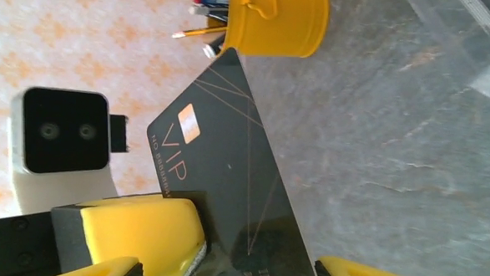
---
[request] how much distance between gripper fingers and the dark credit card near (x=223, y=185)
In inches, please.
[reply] 1.0 in
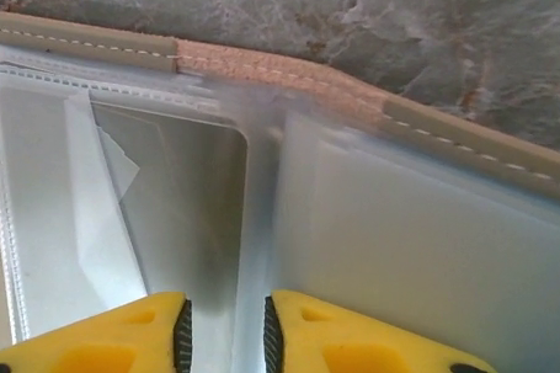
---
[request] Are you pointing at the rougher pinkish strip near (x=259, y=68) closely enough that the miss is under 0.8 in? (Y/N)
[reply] N
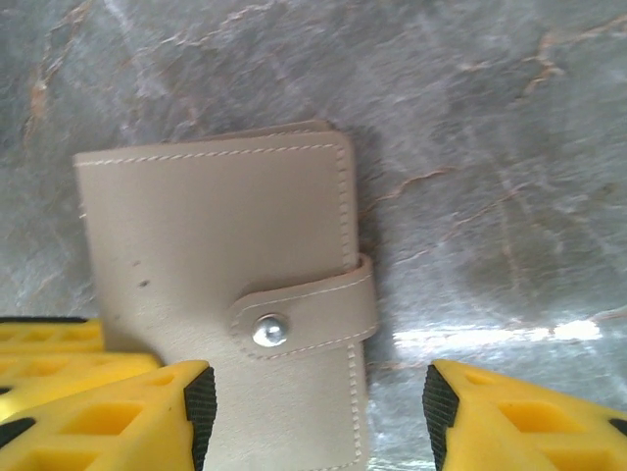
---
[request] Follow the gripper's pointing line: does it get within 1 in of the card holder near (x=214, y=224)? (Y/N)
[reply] N
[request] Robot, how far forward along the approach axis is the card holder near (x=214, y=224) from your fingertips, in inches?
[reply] 1.1 in
